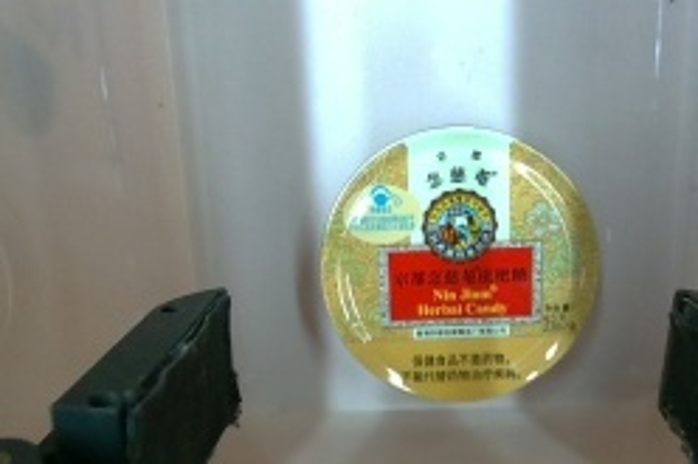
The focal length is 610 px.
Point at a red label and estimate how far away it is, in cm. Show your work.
Position in the image: (479, 291)
Opposite edges: (384, 286), (533, 282)
Size in the image = √((533 − 384)² + (286 − 282)²) = 149 px
True size ≈ 3.7 cm
Depth = focal length × true size / size in the image = 610 × 3.7 / 149 = 15.1 cm
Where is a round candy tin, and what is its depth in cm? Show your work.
Position in the image: (462, 257)
Opposite edges: (363, 168), (556, 361)
Size in the image = √((556 − 363)² + (361 − 168)²) = 273 px
True size ≈ 6.9 cm
Depth = focal length × true size / size in the image = 610 × 6.9 / 273 = 15.4 cm
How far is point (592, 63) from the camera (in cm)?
16.1
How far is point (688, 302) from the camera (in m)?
0.094
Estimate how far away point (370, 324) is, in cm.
15.4
